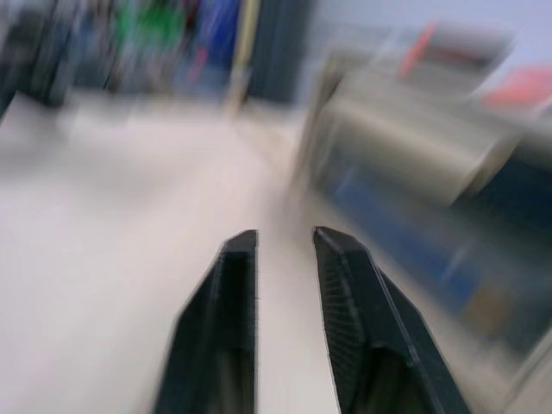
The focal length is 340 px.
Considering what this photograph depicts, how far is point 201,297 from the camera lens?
66 mm

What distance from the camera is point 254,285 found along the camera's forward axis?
6.6 cm

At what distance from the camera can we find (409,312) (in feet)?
0.207

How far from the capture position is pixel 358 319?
0.061 metres

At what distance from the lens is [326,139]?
13.42 inches

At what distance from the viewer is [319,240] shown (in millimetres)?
89

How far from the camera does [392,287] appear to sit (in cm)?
6.7

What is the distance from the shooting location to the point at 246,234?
8.6cm

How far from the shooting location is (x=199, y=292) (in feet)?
0.220

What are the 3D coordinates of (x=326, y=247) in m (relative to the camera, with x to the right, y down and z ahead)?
(0.013, 0.010, 0.082)
